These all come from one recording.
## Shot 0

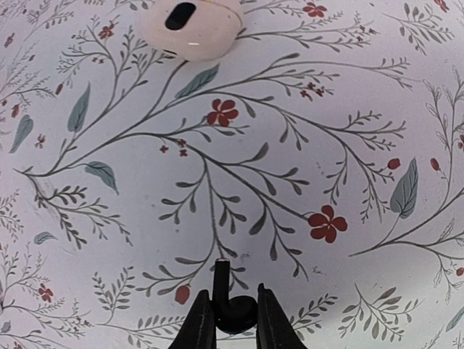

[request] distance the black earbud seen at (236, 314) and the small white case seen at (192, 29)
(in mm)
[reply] 122 mm
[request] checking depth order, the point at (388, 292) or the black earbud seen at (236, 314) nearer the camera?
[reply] the black earbud seen at (236, 314)
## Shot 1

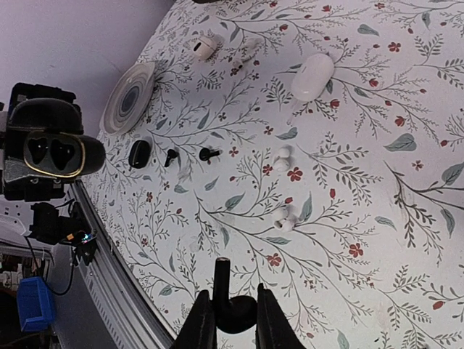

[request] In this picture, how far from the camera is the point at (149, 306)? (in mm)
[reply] 345 mm
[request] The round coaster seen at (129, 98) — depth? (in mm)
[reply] 535 mm
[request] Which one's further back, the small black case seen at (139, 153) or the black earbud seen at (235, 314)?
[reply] the small black case
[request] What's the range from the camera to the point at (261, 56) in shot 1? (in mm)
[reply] 340 mm
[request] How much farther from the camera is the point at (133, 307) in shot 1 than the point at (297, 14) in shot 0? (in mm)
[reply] 240 mm
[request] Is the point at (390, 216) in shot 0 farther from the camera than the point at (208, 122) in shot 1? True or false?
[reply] false
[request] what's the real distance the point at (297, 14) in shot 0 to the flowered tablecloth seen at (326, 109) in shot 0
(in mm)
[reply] 65 mm
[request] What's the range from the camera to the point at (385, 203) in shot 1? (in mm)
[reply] 204 mm
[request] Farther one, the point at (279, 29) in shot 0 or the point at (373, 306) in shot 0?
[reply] the point at (279, 29) in shot 0
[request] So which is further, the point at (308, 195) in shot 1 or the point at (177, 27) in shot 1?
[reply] the point at (177, 27) in shot 1
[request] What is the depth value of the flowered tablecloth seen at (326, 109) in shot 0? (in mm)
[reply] 118 mm
